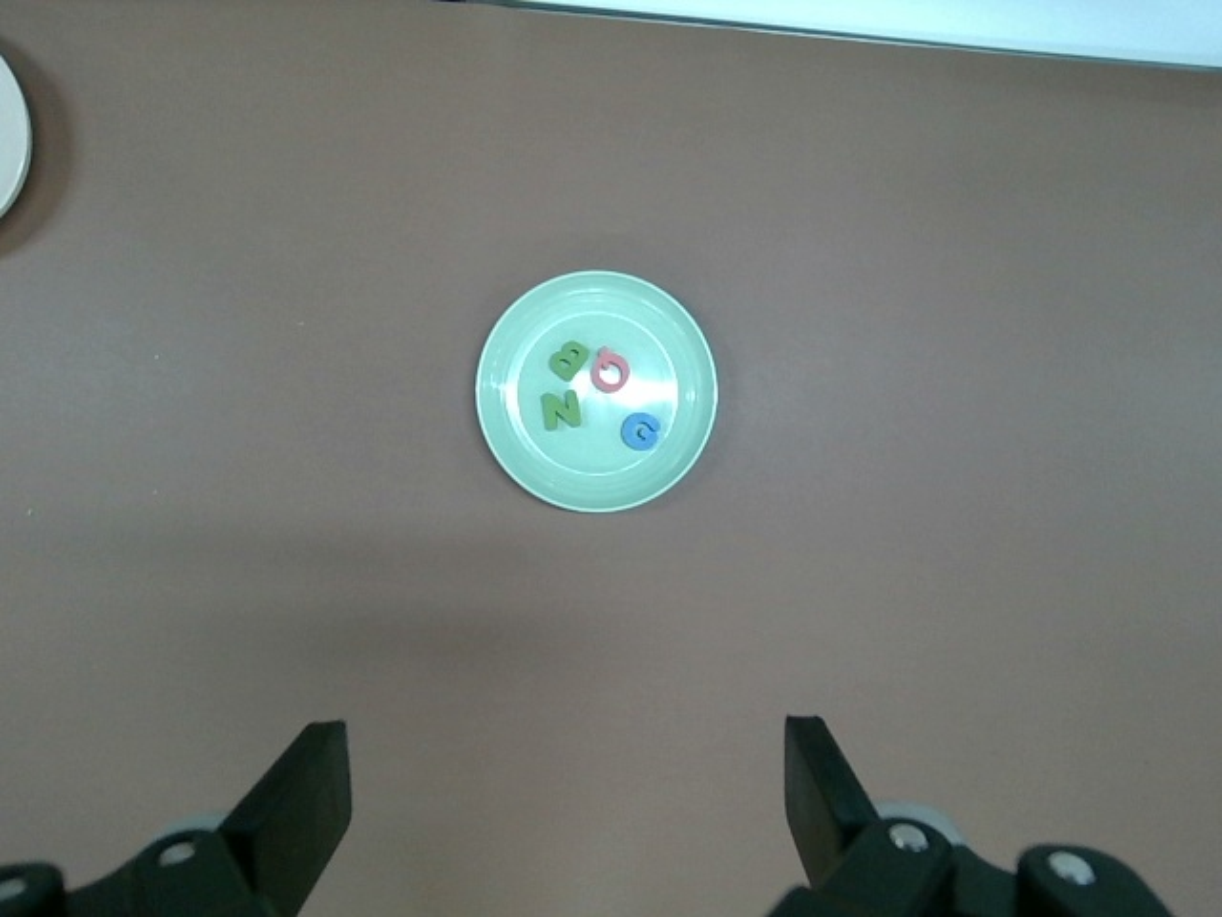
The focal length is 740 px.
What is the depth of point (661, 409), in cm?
62.9
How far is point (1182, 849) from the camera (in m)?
0.66
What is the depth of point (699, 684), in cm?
63.6
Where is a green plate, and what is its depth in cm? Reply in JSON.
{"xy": [596, 394], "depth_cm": 62.7}
